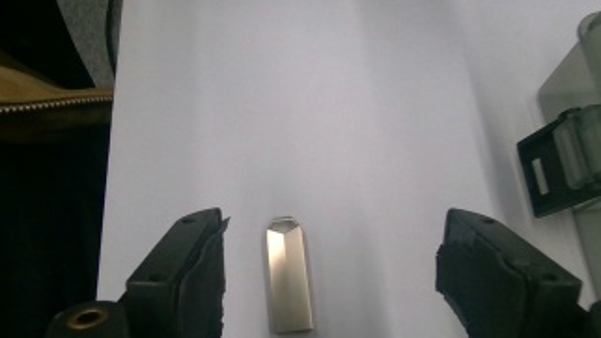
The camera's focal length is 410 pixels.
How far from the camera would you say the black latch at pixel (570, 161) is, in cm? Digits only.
12
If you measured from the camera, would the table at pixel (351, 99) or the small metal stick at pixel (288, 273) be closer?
small metal stick
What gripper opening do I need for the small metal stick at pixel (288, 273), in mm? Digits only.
12
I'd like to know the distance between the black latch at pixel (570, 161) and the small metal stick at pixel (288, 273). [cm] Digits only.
9
